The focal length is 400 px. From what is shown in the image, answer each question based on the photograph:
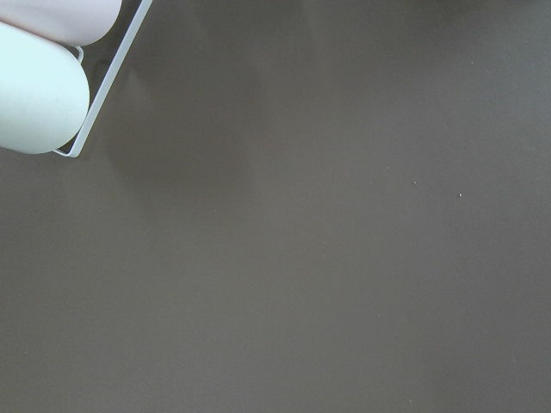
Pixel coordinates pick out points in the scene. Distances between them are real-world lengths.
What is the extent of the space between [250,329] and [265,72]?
22.3 cm

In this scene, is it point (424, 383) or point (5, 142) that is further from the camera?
point (424, 383)

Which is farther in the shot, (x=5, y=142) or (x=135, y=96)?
(x=135, y=96)

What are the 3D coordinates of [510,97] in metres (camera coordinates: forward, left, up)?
(0.350, -0.206, 0.097)

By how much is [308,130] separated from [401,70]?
0.313 feet

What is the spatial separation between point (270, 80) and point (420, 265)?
208mm

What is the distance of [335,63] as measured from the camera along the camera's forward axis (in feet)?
1.13

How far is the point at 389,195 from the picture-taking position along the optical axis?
0.35 metres

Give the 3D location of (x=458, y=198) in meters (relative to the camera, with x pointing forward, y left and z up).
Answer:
(0.352, -0.160, 0.009)

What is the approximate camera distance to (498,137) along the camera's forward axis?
1.150 ft

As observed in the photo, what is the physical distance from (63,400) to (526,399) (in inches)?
16.32

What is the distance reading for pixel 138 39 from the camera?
1.116 feet

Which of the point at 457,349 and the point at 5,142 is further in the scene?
the point at 457,349

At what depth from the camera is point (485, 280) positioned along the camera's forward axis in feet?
1.17

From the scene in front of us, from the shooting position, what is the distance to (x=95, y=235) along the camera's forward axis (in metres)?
0.35

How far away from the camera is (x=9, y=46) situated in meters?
0.21

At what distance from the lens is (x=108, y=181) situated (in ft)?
1.13

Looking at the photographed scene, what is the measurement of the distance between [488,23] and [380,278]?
9.50 inches

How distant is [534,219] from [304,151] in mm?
213

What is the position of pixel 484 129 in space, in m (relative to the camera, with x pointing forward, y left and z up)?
(0.350, -0.182, 0.070)

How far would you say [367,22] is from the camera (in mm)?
344
